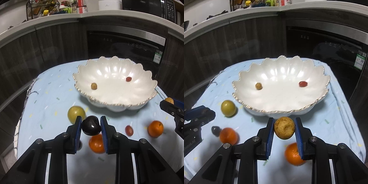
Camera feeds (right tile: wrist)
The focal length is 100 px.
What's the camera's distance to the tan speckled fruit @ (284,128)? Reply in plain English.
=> It's roughly 10.3 centimetres from the lens.
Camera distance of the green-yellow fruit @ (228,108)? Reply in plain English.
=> It's 25.1 centimetres away.
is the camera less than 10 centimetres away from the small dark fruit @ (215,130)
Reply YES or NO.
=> NO
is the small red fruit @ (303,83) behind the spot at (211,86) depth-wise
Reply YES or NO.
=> NO
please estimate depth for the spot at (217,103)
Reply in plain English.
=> Close to 31.2 centimetres.
